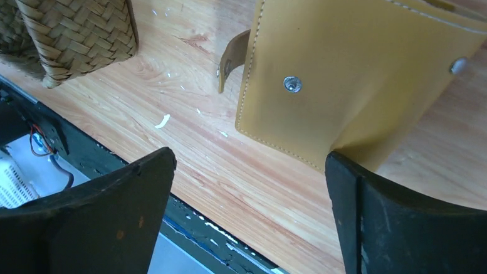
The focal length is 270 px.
The along-axis distance from the fingertips to the soft tan strap @ (234, 57) works out to 2.9 cm.
The along-axis distance from the fingertips to the card holder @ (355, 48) works out to 0.6 cm.
Taken left-right from the claw, the card holder is located 4.3 cm to the right.
Right now, the small metal snap @ (459, 64) is 10.2 cm from the gripper tips.
